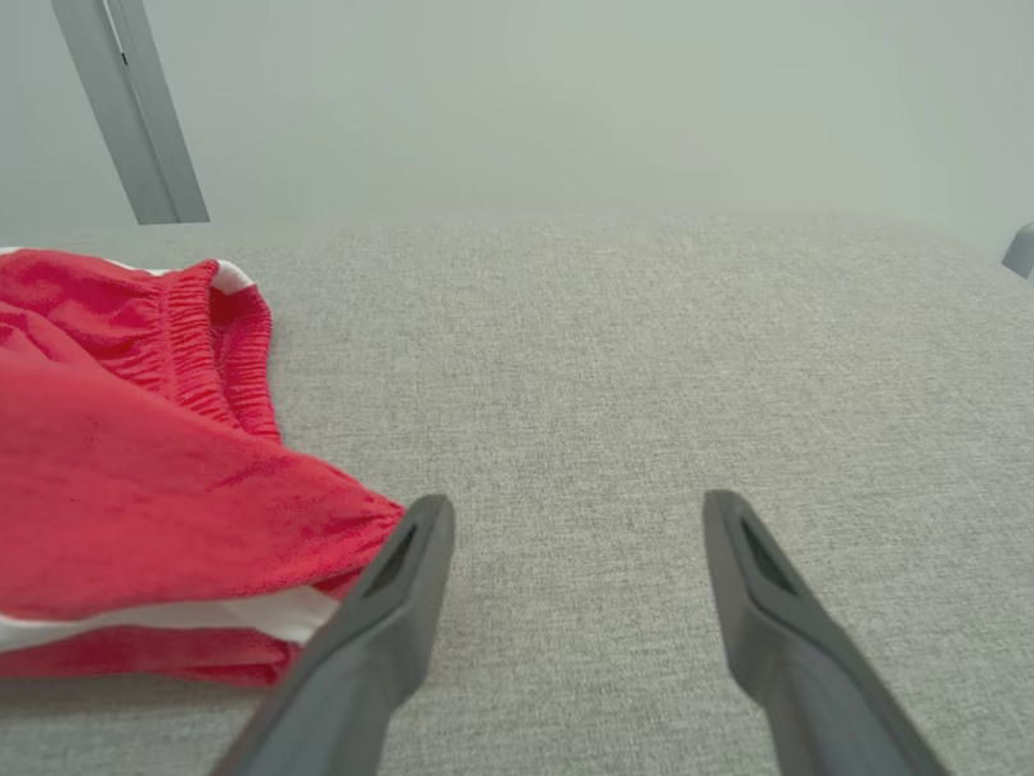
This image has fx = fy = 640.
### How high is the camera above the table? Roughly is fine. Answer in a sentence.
The camera is at 15 centimeters.

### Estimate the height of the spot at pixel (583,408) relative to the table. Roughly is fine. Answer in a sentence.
It's 0 centimeters up.

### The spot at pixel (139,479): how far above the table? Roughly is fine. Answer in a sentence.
Its height is 6 centimeters.

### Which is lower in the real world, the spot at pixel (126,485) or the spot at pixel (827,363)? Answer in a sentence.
It's the spot at pixel (827,363).

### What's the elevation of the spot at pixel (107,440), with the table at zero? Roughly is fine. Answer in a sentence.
It's 7 centimeters up.

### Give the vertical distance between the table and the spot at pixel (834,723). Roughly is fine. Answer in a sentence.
It's 8 centimeters up.

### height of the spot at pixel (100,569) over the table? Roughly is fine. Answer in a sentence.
Its height is 5 centimeters.

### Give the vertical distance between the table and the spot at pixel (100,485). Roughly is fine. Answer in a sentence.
It's 6 centimeters up.

